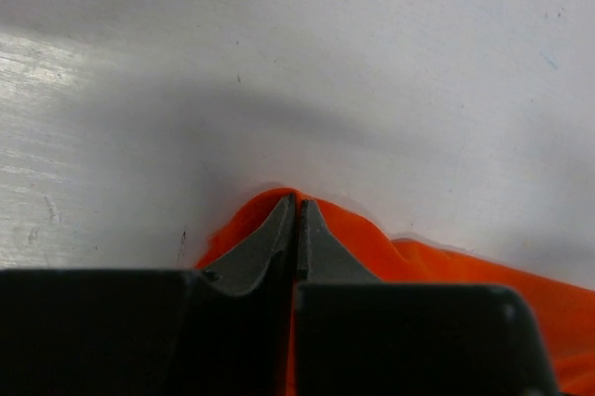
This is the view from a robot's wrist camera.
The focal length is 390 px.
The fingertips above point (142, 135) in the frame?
No.
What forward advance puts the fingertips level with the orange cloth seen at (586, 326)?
Roughly 1.0 centimetres.
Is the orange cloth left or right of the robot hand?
right
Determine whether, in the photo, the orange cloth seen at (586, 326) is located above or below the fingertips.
Below.
